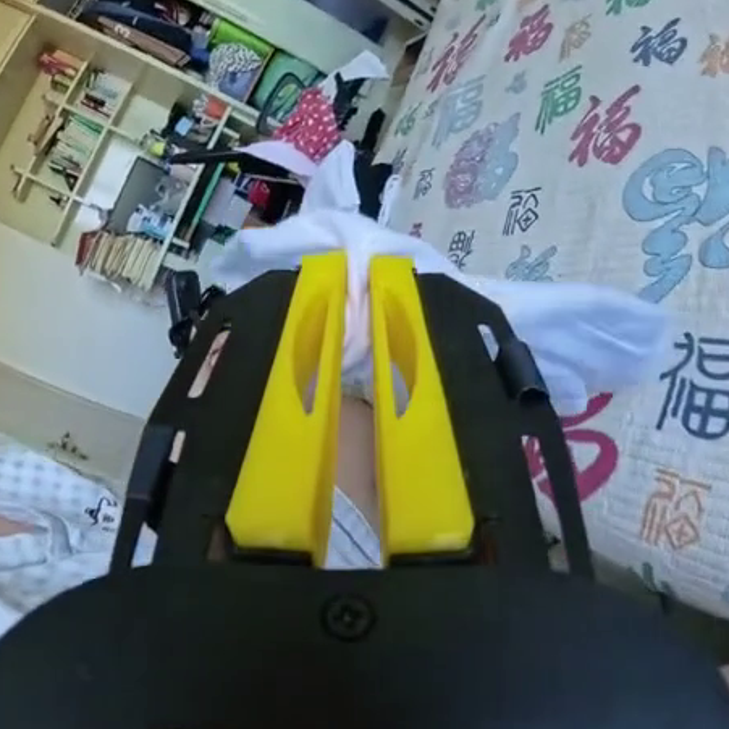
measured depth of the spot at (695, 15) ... 0.36 m.
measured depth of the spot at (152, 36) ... 2.04 m.
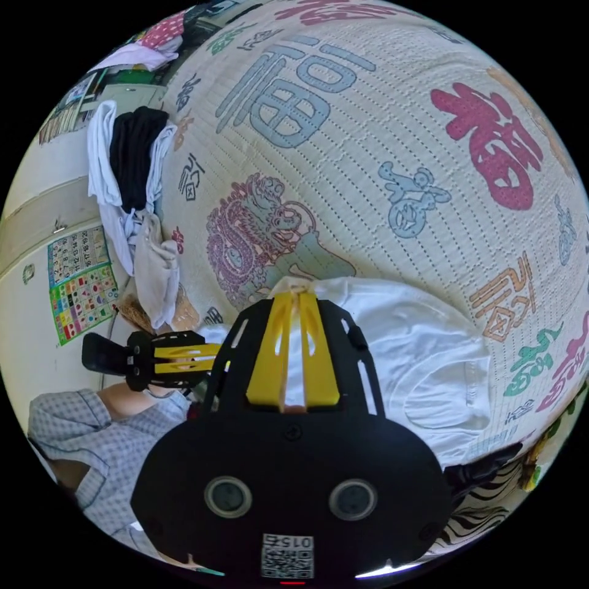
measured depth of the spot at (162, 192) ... 0.23 m.
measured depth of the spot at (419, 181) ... 0.09 m.
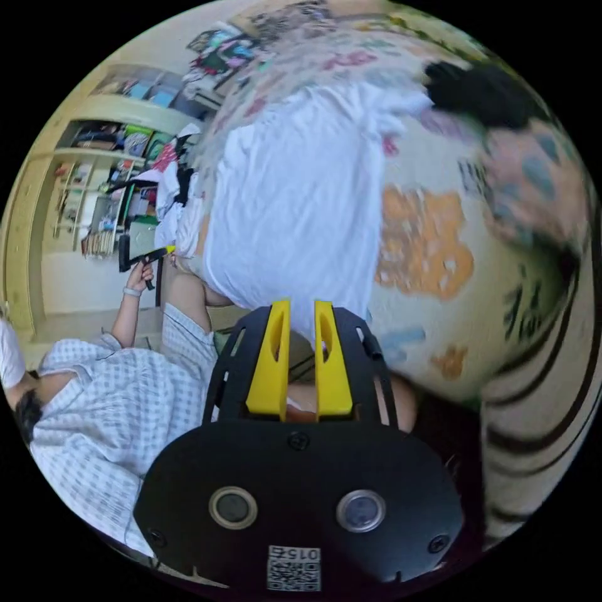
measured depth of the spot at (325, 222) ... 0.31 m.
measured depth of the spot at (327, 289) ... 0.32 m.
